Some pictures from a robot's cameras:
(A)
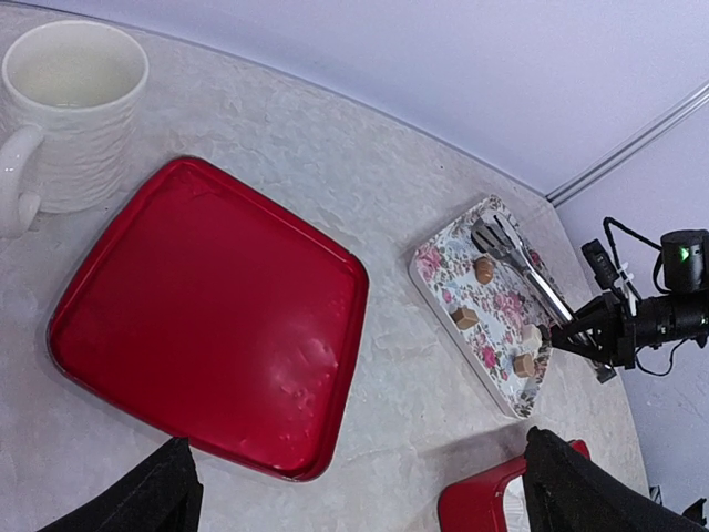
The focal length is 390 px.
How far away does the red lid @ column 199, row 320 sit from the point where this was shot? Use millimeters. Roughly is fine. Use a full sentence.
By my estimate, the red lid @ column 199, row 320 is 230 mm from the camera.
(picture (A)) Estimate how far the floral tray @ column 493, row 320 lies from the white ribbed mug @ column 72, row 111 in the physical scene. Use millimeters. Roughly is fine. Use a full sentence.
The white ribbed mug @ column 72, row 111 and the floral tray @ column 493, row 320 sit about 429 mm from each other.
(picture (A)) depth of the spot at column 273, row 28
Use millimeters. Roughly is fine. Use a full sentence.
The range from the camera to the spot at column 273, row 28 is 390 mm.
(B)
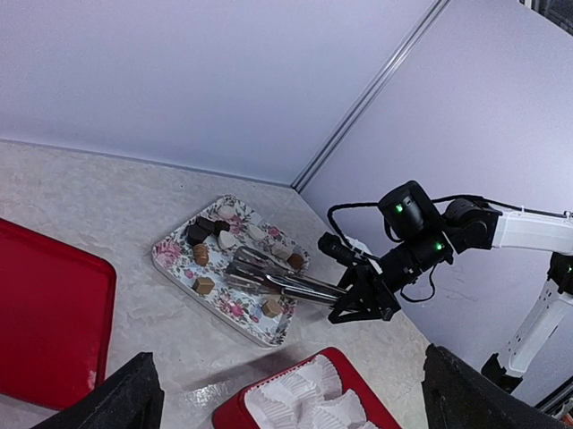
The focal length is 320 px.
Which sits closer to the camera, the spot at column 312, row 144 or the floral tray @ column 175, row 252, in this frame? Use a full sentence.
The spot at column 312, row 144 and the floral tray @ column 175, row 252 differ in depth, and the closer of them is the floral tray @ column 175, row 252.
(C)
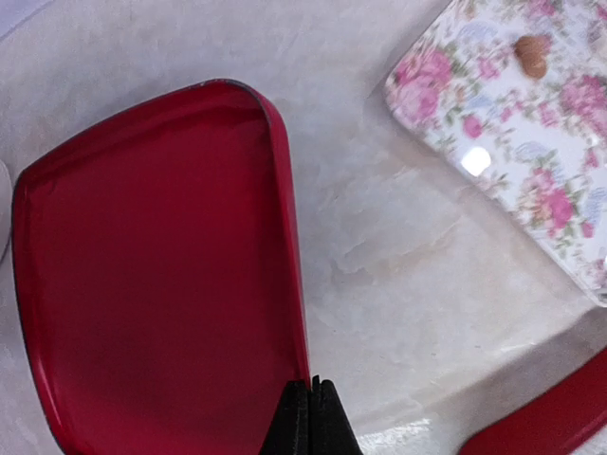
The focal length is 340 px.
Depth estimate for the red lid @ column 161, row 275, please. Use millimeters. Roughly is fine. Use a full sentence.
The red lid @ column 161, row 275 lies at roughly 103 mm from the camera.
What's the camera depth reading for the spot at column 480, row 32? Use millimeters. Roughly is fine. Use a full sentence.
The spot at column 480, row 32 sits 188 mm from the camera.
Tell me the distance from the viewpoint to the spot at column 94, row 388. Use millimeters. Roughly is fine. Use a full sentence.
Measured from the camera, the spot at column 94, row 388 is 114 mm away.
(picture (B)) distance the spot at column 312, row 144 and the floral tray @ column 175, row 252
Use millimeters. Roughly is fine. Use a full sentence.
Taking depth into account, the spot at column 312, row 144 and the floral tray @ column 175, row 252 are 616 mm apart.
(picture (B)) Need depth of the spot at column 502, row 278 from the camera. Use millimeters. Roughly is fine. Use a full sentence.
The distance from the camera to the spot at column 502, row 278 is 663 mm.
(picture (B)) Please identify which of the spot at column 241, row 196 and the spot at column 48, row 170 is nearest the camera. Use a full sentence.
Of the spot at column 241, row 196 and the spot at column 48, row 170, the lower depth value goes to the spot at column 48, row 170.
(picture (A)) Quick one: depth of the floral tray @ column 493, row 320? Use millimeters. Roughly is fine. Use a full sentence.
The z-distance from the camera to the floral tray @ column 493, row 320 is 425 mm.
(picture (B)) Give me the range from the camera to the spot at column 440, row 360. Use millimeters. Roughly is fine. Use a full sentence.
In camera coordinates, the spot at column 440, row 360 has a depth of 83 mm.
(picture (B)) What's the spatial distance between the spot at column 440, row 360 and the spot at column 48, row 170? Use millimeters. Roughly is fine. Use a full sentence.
Going straight from the spot at column 440, row 360 to the spot at column 48, row 170 covers 504 mm.
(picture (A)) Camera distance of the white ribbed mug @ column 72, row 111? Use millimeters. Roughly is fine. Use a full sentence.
The white ribbed mug @ column 72, row 111 is at a depth of 146 mm.
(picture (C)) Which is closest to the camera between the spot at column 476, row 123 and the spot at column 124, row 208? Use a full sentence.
Between the spot at column 476, row 123 and the spot at column 124, row 208, the one that comes first in depth is the spot at column 124, row 208.
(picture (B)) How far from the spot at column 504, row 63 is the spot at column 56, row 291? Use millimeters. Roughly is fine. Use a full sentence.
The distance separating the spot at column 56, row 291 and the spot at column 504, row 63 is roughly 1048 mm.
